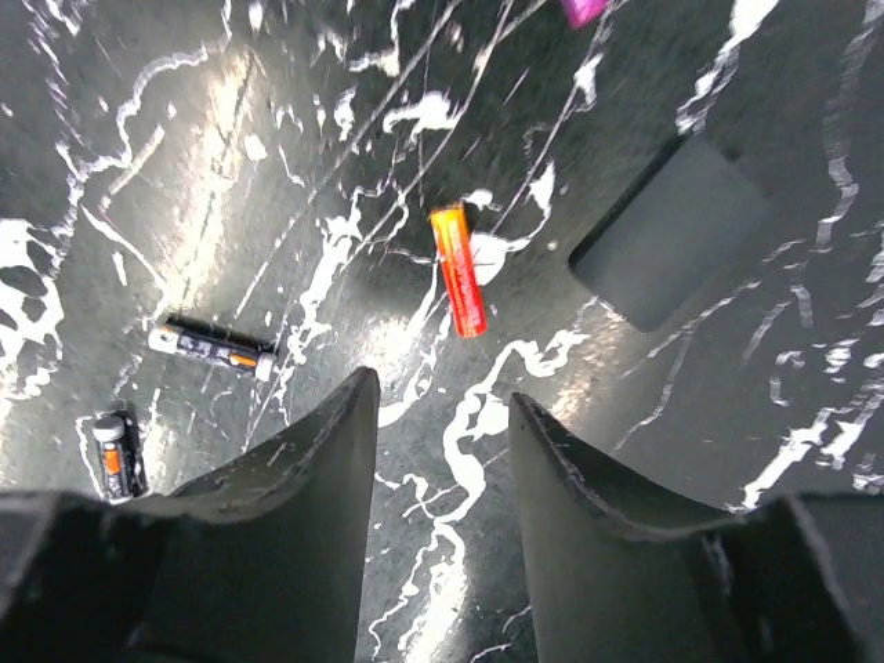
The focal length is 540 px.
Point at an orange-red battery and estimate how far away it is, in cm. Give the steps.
Location: (449, 221)
Edges: (445, 209), (472, 336)
Apparent size = √((472 − 445)² + (336 − 209)²) = 130 px
Actual size ≈ 4.2 cm
Depth = focal length × actual size / apparent size = 540 × 4.2 / 130 = 17.4 cm
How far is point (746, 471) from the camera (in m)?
0.215
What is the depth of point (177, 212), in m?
0.176
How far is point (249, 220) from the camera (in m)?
0.177
